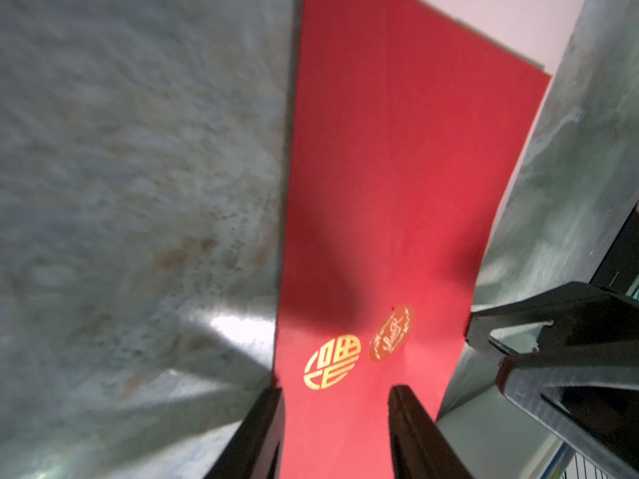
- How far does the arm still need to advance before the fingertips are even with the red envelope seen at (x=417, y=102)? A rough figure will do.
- Roughly 3 centimeters ahead of the tips.
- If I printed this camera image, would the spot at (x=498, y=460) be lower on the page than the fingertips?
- Yes.
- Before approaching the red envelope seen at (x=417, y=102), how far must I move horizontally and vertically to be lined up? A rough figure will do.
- 3 centimeters to the right and 9 centimeters up should do it.
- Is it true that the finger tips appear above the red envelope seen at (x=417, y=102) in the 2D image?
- No.
